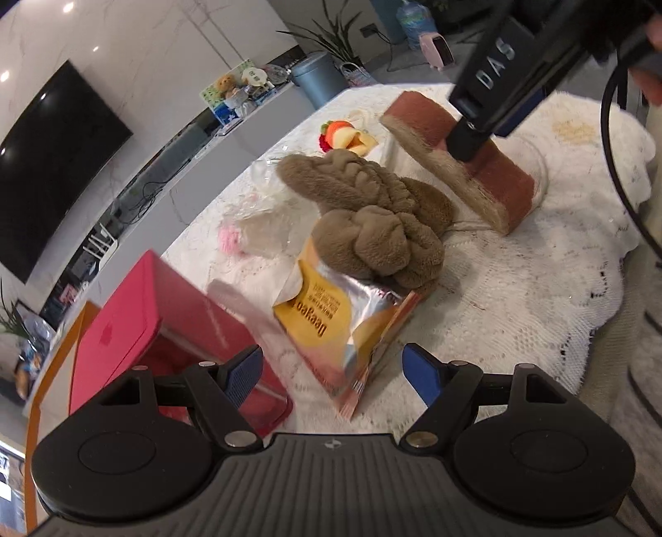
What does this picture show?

A black gripper with blue fingertips faces a lace-covered table holding a fuzzy brown item, a shiny packet, a pink box and a few other things, with a living room behind.

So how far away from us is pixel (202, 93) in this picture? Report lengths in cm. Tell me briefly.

The camera is 146.8 centimetres from pixel (202, 93).

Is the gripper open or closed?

The gripper is open.

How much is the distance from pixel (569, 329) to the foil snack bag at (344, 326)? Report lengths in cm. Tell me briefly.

roughly 13.9 centimetres

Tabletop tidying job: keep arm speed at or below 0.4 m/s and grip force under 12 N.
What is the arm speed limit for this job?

0.4 m/s

